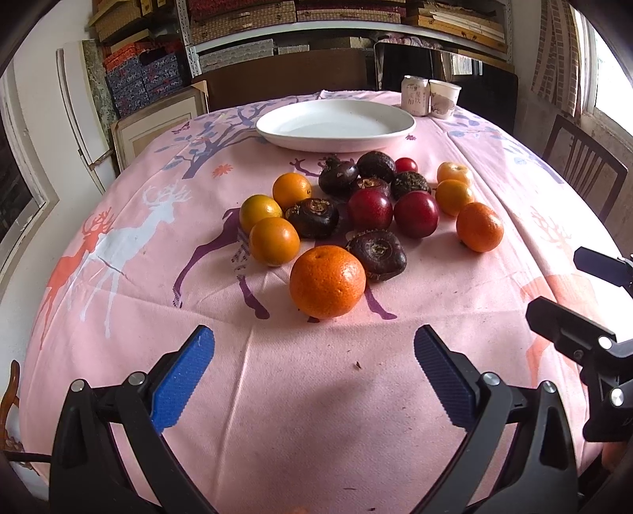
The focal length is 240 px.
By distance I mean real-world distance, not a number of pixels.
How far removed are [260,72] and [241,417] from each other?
4.376 ft

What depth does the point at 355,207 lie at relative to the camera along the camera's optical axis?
0.189 meters

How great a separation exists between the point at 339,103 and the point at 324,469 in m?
0.546

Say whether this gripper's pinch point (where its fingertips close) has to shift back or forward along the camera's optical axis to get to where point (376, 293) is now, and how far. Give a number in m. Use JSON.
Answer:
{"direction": "forward", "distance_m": 0.035}

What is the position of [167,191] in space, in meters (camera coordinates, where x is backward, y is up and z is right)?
(-0.297, 0.099, -0.210)

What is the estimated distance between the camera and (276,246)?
6.74 inches

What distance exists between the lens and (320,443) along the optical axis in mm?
102

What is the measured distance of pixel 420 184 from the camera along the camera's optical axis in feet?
0.710

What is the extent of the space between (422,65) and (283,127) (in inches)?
100.13

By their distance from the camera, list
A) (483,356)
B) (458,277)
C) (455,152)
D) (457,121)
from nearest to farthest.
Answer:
(483,356) < (458,277) < (455,152) < (457,121)

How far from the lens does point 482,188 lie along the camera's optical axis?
0.240 m

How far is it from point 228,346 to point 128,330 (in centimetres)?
10.2

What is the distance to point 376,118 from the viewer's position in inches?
15.50

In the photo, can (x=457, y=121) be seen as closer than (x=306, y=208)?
No

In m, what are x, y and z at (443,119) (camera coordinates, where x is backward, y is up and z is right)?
(-0.417, 0.313, 0.288)

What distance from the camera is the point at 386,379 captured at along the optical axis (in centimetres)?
12.3

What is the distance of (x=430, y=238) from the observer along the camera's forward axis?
0.195m

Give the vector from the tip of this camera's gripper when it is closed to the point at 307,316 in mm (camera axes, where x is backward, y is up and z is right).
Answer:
(-28, -3, -4)

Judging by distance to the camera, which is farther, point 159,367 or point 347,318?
point 347,318

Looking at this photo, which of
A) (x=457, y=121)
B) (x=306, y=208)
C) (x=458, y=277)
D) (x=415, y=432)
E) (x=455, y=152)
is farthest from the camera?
(x=457, y=121)

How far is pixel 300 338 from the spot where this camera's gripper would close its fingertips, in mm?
25

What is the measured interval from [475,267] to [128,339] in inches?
11.55

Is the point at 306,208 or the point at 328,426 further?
the point at 306,208

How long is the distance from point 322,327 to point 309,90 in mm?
1250

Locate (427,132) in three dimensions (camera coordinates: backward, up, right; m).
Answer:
(-0.362, 0.232, 0.208)

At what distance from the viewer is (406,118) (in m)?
0.340

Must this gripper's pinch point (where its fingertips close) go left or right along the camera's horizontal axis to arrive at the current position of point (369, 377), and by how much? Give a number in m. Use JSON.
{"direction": "right", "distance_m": 0.032}
